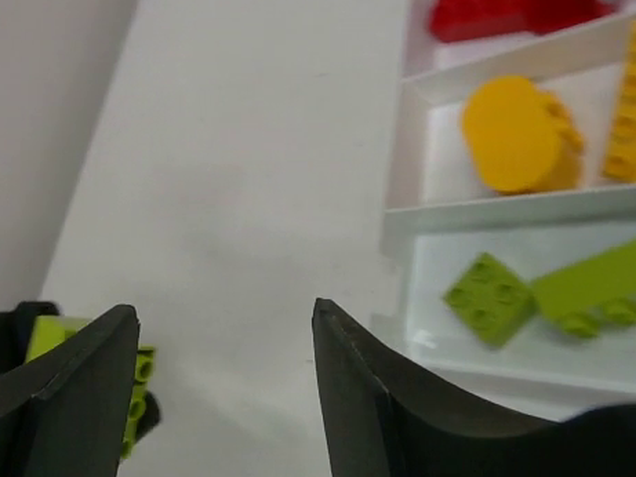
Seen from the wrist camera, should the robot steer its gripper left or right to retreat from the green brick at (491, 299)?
Left

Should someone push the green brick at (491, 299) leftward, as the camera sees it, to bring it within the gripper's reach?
Yes

